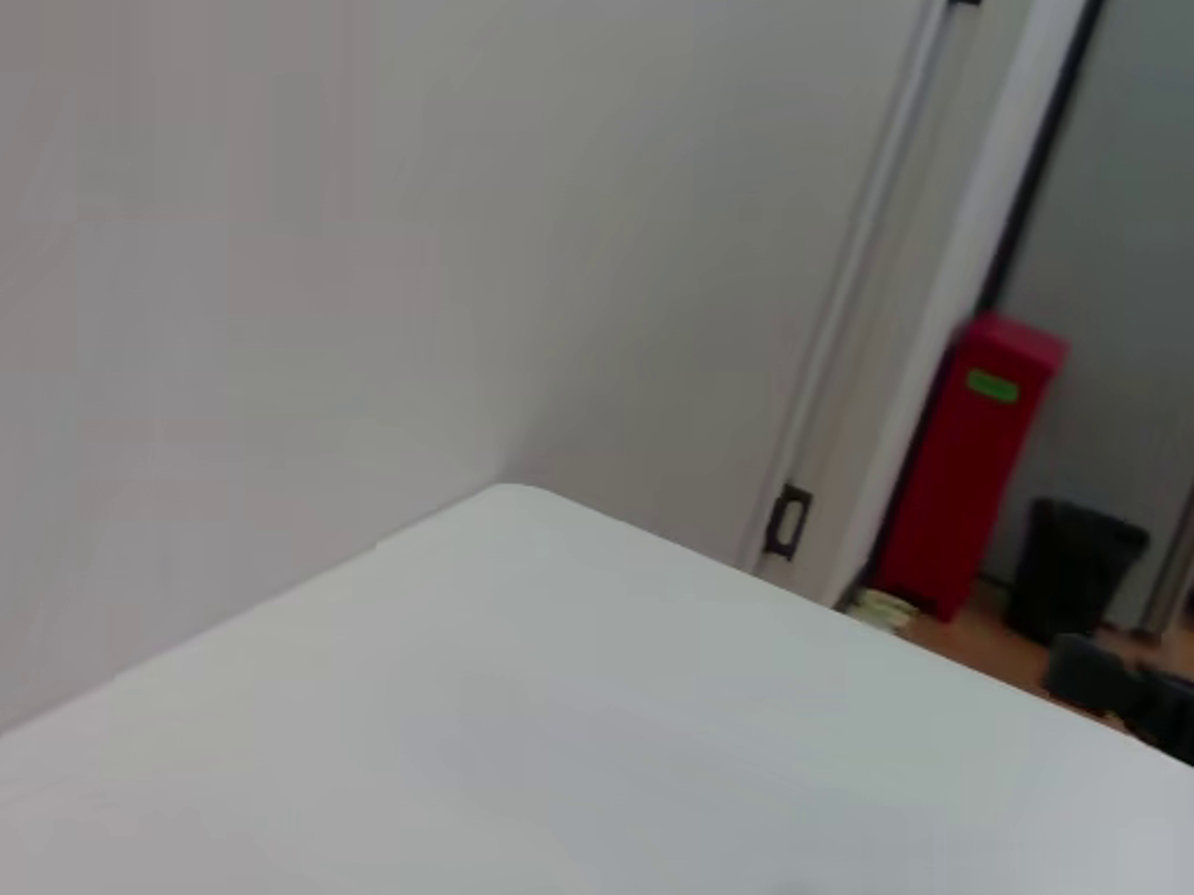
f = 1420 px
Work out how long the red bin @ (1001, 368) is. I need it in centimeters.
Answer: ~56 centimetres
